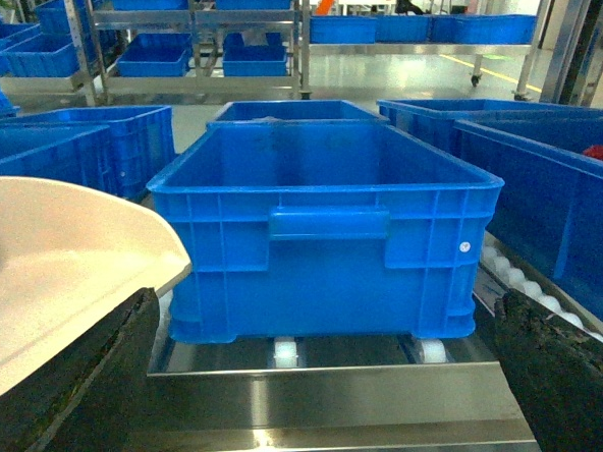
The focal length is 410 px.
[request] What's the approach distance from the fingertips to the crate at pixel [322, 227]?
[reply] about 21.7 cm
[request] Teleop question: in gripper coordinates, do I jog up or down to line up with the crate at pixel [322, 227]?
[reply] down
